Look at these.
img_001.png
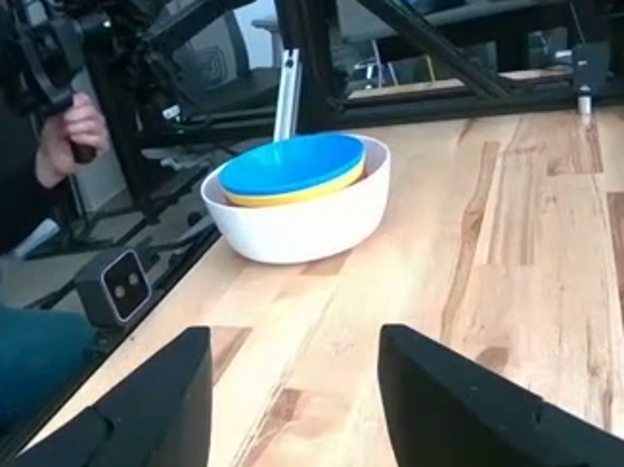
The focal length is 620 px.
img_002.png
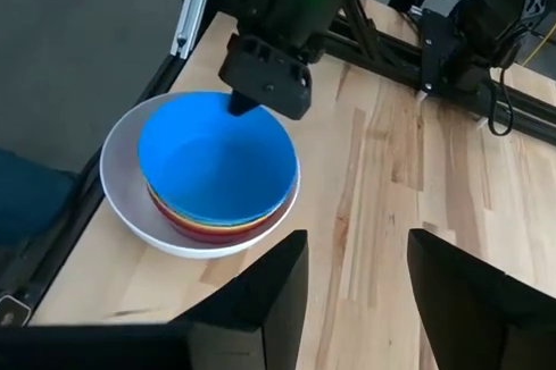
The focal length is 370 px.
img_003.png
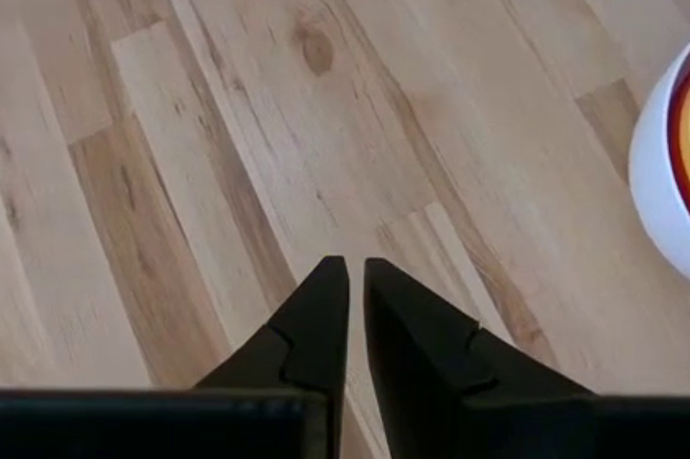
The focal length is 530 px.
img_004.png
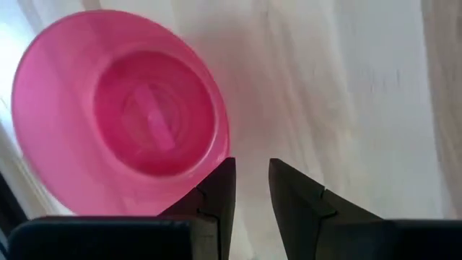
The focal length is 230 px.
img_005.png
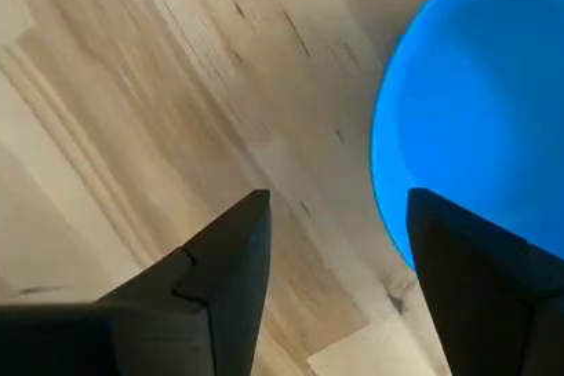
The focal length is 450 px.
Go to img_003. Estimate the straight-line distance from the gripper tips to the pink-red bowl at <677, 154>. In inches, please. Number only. 7.7
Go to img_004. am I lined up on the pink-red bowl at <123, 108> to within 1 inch No
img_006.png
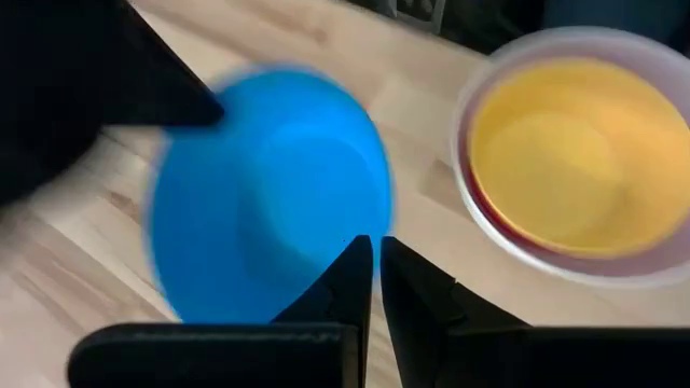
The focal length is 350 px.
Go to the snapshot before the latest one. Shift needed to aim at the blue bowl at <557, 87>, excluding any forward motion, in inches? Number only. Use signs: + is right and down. +3.4, -0.4
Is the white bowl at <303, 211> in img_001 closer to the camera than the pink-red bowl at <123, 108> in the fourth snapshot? No
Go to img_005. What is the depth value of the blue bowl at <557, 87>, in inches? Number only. 6.7
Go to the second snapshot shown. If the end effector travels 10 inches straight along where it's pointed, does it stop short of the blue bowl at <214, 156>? No
